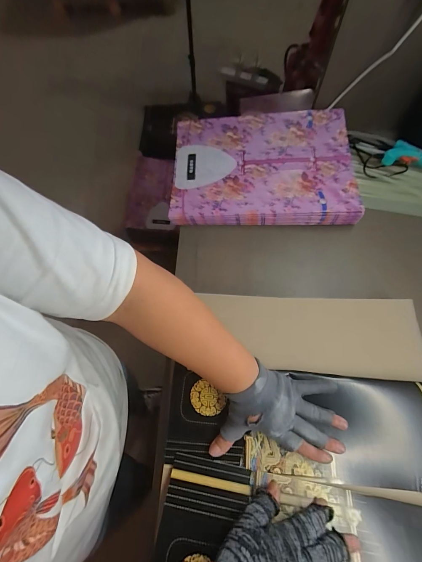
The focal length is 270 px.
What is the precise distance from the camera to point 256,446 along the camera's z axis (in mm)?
386

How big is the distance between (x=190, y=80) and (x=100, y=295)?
1.97m

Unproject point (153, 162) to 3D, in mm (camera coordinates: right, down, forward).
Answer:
(-288, -590, 1351)

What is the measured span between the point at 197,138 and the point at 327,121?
12.11 inches

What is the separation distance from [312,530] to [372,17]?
73.6 cm

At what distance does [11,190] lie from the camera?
0.20 metres

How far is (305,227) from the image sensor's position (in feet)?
1.91

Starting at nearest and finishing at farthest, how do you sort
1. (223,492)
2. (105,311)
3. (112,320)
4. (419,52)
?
(105,311), (112,320), (223,492), (419,52)

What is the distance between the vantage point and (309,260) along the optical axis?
0.54m

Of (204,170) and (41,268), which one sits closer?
(41,268)

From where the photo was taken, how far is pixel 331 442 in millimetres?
376

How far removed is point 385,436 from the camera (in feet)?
1.23

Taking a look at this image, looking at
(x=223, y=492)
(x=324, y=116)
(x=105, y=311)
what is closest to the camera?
(x=105, y=311)

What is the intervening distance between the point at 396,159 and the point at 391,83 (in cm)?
15.2

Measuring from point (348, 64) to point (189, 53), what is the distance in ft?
4.46

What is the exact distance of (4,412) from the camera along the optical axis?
0.17 meters

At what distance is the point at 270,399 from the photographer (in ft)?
1.16

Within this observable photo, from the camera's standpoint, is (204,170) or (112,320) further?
(204,170)

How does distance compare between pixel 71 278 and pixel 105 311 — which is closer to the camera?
pixel 71 278

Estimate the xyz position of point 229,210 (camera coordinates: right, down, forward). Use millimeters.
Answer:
(38, -145, 562)

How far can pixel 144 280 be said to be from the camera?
0.28 m

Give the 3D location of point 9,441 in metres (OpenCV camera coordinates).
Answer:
(-0.128, 0.102, 0.172)

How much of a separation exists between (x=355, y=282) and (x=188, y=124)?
542mm
